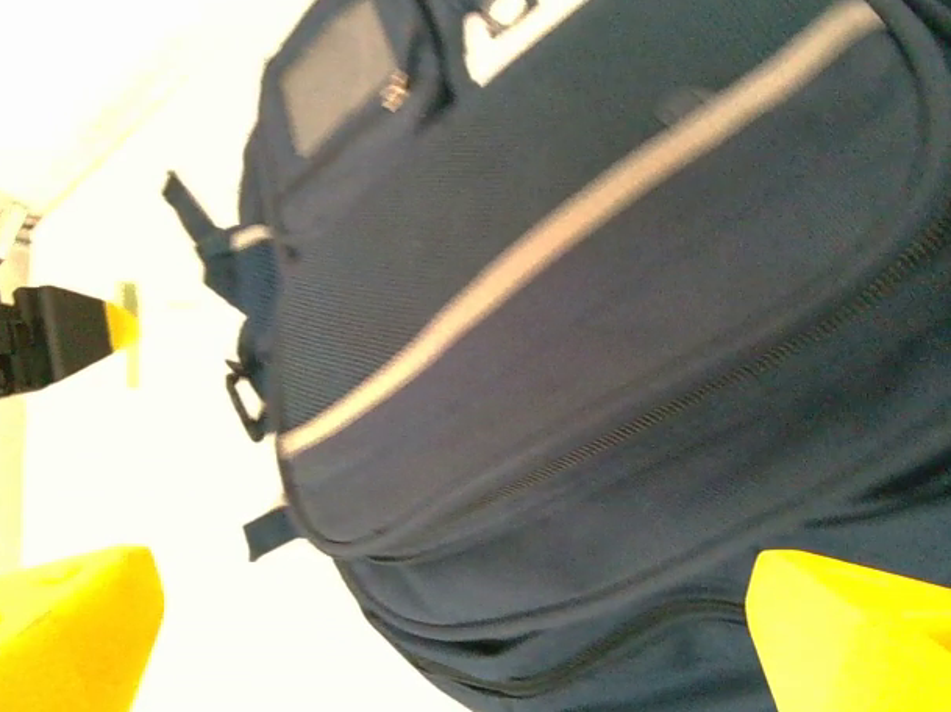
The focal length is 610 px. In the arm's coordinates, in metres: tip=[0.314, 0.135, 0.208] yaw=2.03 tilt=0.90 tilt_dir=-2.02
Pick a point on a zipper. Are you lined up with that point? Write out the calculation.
Zipper: at (636, 634)
Going straight down, the gripper lands at: (649, 526)
Gap right in the picture ≈ -0.024 m
Gap up in the picture ≈ -0.038 m
Picture right, in the arm's axes = (cos(yaw), sin(yaw)) = (cos(2.03), sin(2.03)) = (-0.443, 0.896)
Picture up, in the arm's axes = (-sin(yaw), cos(yaw)) = (-0.896, -0.443)
Move = gap right × picture right + gap up × picture up = -0.024 × (-0.443, 0.896) + (-0.038) × (-0.896, -0.443) = (0.045, -0.005) m
Target = tip + move = (0.314, 0.135) + (0.045, -0.005) = (0.359, 0.130) m
Length of the move = √(0.045² + (-0.005)²) = 0.045 m
Lined up (within 0.02 m)? 0.045 ≥ 0.02, so no
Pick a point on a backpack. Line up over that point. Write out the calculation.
Backpack: at (595, 336)
Going straight down, the gripper lands at: (649, 526)
Gap right in the picture ≈ -0.008 m
Gap up in the picture ≈ 0.050 m
Picture right, in the arm's axes = (cos(yaw), sin(yaw)) = (cos(2.03), sin(2.03)) = (-0.443, 0.896)
Picture up, in the arm's axes = (-sin(yaw), cos(yaw)) = (-0.896, -0.443)
Move = gap right × picture right + gap up × picture up = -0.008 × (-0.443, 0.896) + 0.050 × (-0.896, -0.443) = (-0.041, -0.029) m
Target = tip + move = (0.314, 0.135) + (-0.041, -0.029) = (0.273, 0.106) m
Length of the move = √((-0.041)² + (-0.029)²) = 0.050 m
Lined up before the move (within 0.02 m)? 0.050 ≥ 0.02, so no
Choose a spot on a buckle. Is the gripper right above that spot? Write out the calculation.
Buckle: at (238, 406)
Going straight down, the gripper lands at: (649, 526)
Gap right in the picture ≈ -0.312 m
Gap up in the picture ≈ 0.056 m
Picture right, in the arm's axes = (cos(yaw), sin(yaw)) = (cos(2.03), sin(2.03)) = (-0.443, 0.896)
Picture up, in the arm's axes = (-sin(yaw), cos(yaw)) = (-0.896, -0.443)
Move = gap right × picture right + gap up × picture up = -0.312 × (-0.443, 0.896) + 0.056 × (-0.896, -0.443) = (0.088, -0.304) m
Target = tip + move = (0.314, 0.135) + (0.088, -0.304) = (0.402, -0.169) m
Length of the move = √(0.088² + (-0.304)²) = 0.316 m
Lined up (within 0.02 m)? 0.316 ≥ 0.02, so no
